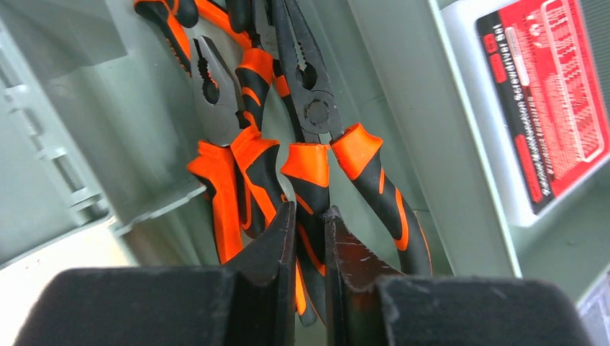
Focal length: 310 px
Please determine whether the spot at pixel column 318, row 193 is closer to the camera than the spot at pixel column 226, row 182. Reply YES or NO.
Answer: YES
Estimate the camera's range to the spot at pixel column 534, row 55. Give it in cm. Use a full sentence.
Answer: In this image, the depth of the spot at pixel column 534, row 55 is roughly 14.1 centimetres.
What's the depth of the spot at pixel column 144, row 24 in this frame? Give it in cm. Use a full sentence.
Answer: Looking through the camera, the spot at pixel column 144, row 24 is about 22.1 centimetres away.
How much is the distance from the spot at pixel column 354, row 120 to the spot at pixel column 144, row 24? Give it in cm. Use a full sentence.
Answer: The spot at pixel column 354, row 120 and the spot at pixel column 144, row 24 are 18.5 centimetres apart.
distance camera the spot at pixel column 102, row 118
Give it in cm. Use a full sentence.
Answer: The spot at pixel column 102, row 118 is at a depth of 20.2 centimetres.
